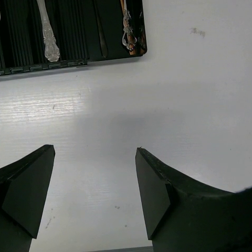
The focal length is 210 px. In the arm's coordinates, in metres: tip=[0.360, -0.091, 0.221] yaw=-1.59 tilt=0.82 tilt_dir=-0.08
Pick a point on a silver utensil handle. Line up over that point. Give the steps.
Silver utensil handle: at (48, 40)
Going straight down, the gripper lands at: (91, 129)
Offset right in the picture ~ -0.069 m
Offset up in the picture ~ 0.146 m
Picture right, in the arm's axes = (cos(yaw), sin(yaw)) = (cos(-1.59), sin(-1.59)) = (-0.019, -1.000)
Picture up, in the arm's axes = (-sin(yaw), cos(yaw)) = (1.000, -0.019)
Move = offset right * picture right + offset up * picture up = -0.069 * (-0.019, -1.000) + 0.146 * (1.000, -0.019) = (0.147, 0.066) m
Target = tip + move = (0.360, -0.091) + (0.147, 0.066) = (0.507, -0.025) m
Distance to move = sqrt(0.147**2 + 0.066**2) = 0.161 m
Lined up before moving (within 0.02 m)? 0.161 >= 0.02, so no
